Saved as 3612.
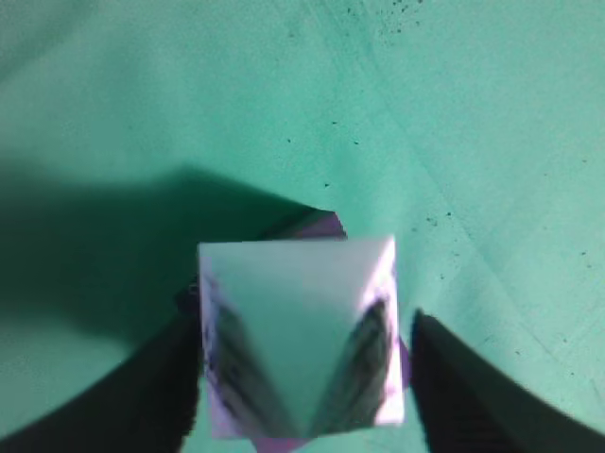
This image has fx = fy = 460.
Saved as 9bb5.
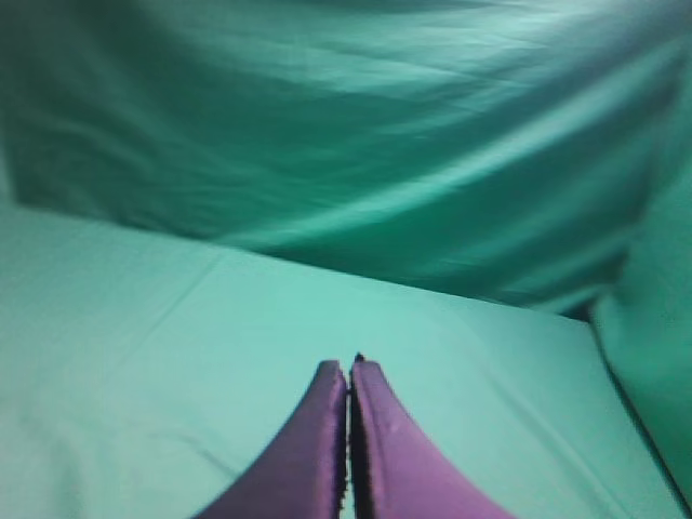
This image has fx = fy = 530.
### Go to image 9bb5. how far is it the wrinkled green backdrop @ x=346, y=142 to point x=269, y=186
0.132 m

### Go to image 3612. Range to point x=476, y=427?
0.078 m

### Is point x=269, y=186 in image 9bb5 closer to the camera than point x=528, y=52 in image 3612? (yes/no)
no

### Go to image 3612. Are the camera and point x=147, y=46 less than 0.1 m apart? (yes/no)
no

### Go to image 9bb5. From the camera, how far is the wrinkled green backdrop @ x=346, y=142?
0.650 m

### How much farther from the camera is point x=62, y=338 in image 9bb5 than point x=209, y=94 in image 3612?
0.370 m

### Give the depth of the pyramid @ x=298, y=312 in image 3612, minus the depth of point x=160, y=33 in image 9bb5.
-0.552 m

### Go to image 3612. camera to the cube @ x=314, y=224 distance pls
0.142 m

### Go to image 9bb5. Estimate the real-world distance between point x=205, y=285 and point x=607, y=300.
0.502 m

